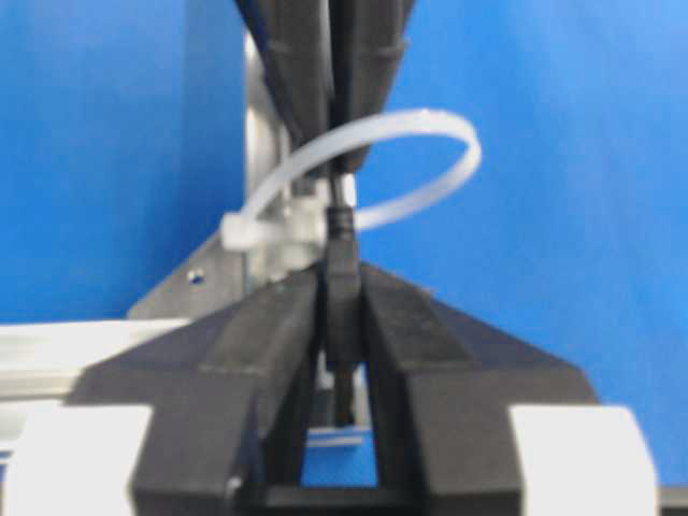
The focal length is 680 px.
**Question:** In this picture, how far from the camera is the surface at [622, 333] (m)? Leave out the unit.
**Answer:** 0.201

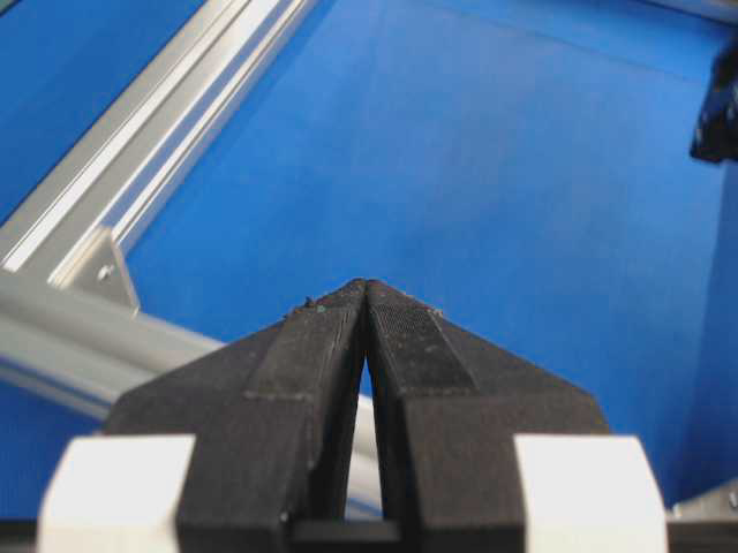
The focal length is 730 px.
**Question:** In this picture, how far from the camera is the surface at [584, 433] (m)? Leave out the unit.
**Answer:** 0.070

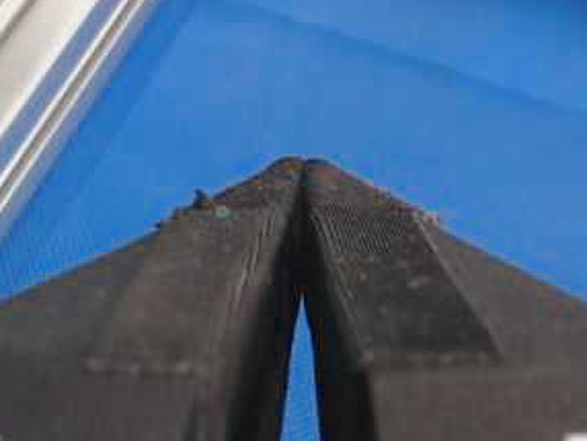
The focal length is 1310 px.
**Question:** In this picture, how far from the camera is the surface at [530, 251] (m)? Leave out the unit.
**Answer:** 0.272

